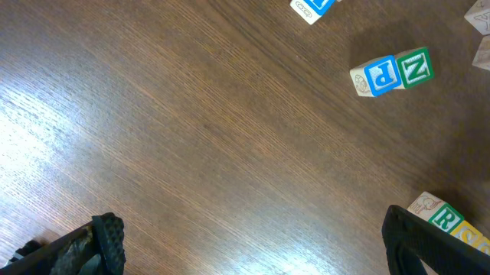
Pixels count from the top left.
[request] Could you work out the full three-part move from my fingertips to the plain wooden cube located at [477, 16]? Answer in a sentence.
[reply] In gripper coordinates, the offset from the fingertips to the plain wooden cube located at [477, 16] is 23.0 cm to the right, 7.3 cm up and 20.2 cm forward.
[request] how far is the blue-faced cube located at [375, 76] away from the gripper tips
Reply in plain English.
[reply] Straight-line range from the fingertips to the blue-faced cube located at [375, 76]: 20.2 cm.
